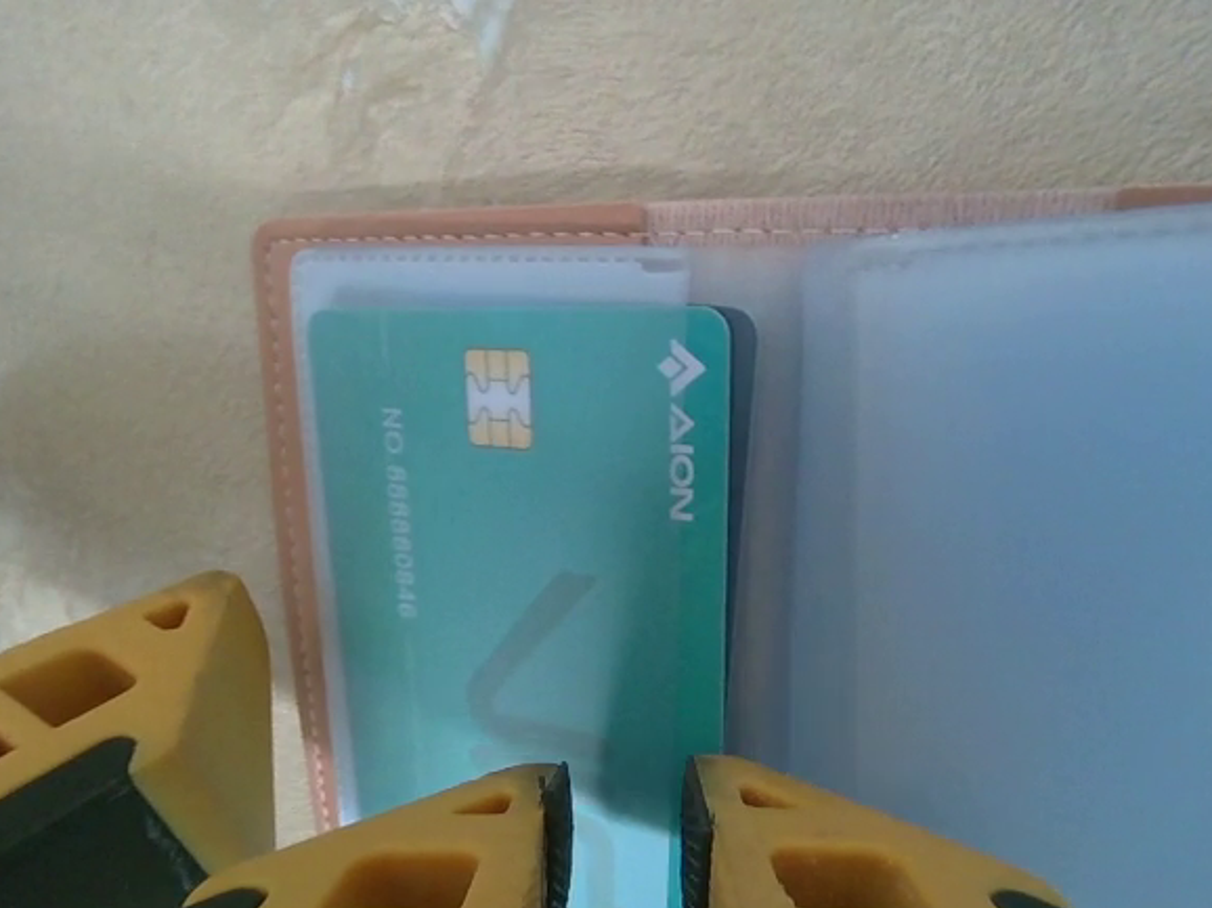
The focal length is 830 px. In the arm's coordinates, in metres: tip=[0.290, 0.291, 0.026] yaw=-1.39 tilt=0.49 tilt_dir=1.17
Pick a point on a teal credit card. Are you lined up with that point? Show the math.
Teal credit card: at (523, 462)
Where the gripper would land: (648, 771)
Error right in the picture ≈ -0.015 m
Error up in the picture ≈ 0.037 m
Picture right, in the arm's axes = (cos(yaw), sin(yaw)) = (cos(-1.39), sin(-1.39)) = (0.180, -0.984)
Picture up, in the arm's axes = (-sin(yaw), cos(yaw)) = (0.984, 0.180)
Move = error right × picture right + error up × picture up = -0.015 × (0.180, -0.984) + 0.037 × (0.984, 0.180) = (0.034, 0.021) m
New position = tip + move = (0.290, 0.291) + (0.034, 0.021) = (0.324, 0.312) m
Length of the move = √(0.034² + 0.021²) = 0.040 m
Lined up (within 0.02 m)? 0.040 ≥ 0.02, so no
